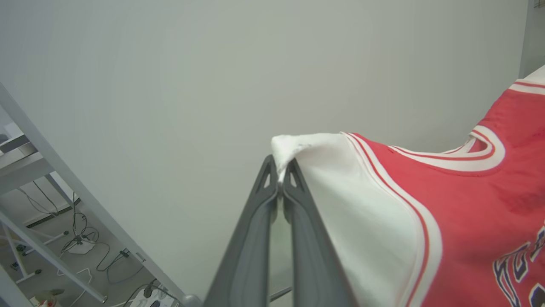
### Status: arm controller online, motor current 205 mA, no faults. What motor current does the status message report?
205 mA

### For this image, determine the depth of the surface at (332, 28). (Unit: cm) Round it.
41 centimetres

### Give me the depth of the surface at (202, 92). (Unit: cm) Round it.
41 centimetres

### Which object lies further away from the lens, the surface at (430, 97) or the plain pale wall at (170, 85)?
the surface at (430, 97)

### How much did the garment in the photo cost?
Can't tell from the photo

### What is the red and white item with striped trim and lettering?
A sports jersey

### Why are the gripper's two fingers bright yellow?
They aren't yellow; they're dark grey

